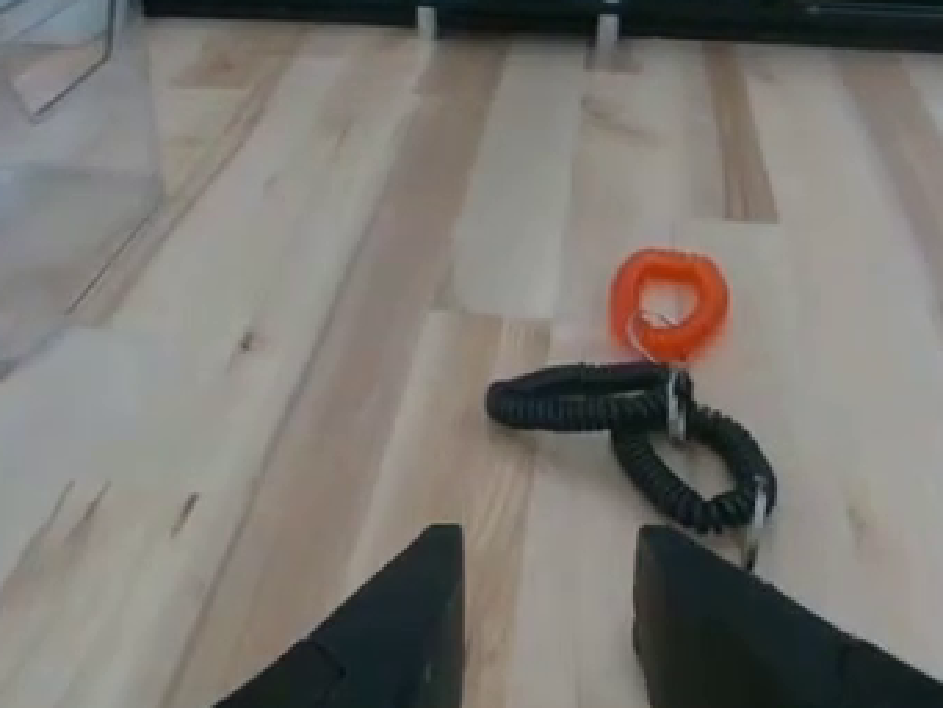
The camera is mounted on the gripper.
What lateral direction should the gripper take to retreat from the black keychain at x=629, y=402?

left

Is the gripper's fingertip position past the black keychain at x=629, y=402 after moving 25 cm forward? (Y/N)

Y

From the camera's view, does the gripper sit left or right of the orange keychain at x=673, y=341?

left

